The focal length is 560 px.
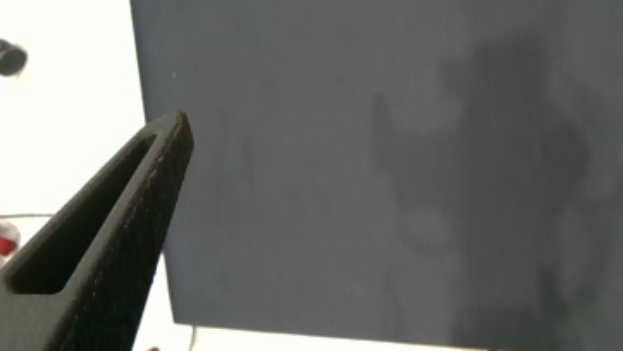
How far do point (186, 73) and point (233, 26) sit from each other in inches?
1.92

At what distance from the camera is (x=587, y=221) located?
1.106ft

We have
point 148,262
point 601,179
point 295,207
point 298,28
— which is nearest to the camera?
point 148,262

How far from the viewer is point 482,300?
372 millimetres

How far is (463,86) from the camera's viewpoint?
13.40 inches

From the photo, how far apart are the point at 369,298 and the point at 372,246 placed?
0.128ft

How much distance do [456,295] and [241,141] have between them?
18.2 centimetres

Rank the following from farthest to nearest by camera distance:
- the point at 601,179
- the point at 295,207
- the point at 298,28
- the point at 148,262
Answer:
the point at 295,207 > the point at 298,28 > the point at 601,179 > the point at 148,262

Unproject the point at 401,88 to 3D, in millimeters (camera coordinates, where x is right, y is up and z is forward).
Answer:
(58, 56, 353)

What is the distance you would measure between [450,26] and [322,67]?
86mm

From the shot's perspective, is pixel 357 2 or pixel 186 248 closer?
pixel 357 2

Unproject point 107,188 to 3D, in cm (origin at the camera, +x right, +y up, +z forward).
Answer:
(-3.5, -0.2, 10.0)

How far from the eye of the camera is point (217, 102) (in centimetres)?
39.5

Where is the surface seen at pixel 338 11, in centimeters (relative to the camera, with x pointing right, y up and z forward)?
(1.8, 10.5, 35.3)

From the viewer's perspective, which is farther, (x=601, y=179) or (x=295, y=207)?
(x=295, y=207)

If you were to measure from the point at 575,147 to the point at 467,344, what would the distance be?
6.11 inches

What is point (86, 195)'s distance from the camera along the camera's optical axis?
96 mm

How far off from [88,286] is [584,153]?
0.317 meters

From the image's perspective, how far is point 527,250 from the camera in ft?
1.161

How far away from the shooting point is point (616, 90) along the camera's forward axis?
1.025ft

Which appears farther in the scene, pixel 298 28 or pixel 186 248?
pixel 186 248

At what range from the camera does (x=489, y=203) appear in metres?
0.354

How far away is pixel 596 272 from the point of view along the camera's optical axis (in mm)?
343
